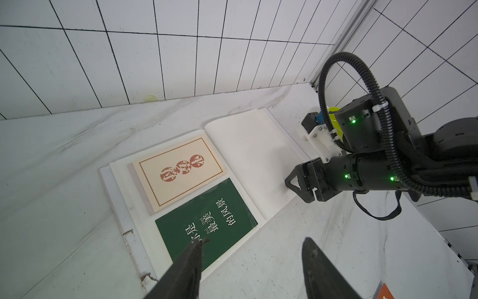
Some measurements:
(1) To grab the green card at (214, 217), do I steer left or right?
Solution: I'm going with left.
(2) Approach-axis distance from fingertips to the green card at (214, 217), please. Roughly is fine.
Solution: 15 centimeters.
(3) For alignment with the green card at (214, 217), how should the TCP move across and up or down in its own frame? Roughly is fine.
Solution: Move 6 centimeters left and 14 centimeters down.
